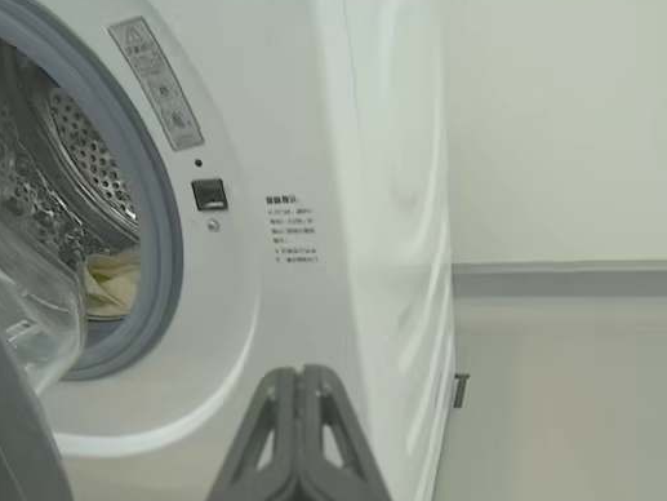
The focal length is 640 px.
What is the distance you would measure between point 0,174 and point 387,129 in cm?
48.2

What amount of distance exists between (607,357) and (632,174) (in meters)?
0.263

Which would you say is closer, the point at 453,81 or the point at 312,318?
the point at 312,318

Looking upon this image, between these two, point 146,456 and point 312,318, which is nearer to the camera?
point 312,318

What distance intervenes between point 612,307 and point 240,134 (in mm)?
844

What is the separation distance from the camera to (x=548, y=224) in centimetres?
99.4

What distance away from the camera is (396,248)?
511 mm

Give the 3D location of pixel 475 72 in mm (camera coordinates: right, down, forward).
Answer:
(195, -245, 918)

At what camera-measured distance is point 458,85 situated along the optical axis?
36.52 inches

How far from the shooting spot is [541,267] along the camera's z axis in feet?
3.388

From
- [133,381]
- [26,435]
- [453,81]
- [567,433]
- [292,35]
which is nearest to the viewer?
[26,435]

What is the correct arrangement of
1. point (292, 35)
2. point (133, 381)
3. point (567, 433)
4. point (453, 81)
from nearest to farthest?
point (292, 35) → point (133, 381) → point (567, 433) → point (453, 81)

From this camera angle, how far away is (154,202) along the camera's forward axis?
42.1cm

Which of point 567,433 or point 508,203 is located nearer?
point 567,433

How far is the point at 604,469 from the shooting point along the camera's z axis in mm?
737

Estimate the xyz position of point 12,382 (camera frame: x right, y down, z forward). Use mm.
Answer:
(-139, 57, 265)

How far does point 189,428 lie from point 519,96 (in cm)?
66.5

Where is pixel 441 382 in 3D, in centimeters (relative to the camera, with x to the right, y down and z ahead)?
(12.9, 15.9, 76.2)

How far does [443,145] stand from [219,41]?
41.5 cm

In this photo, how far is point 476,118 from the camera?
945mm

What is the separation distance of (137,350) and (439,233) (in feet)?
1.157

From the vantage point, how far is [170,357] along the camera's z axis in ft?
1.615

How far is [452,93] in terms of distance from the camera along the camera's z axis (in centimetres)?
93.4
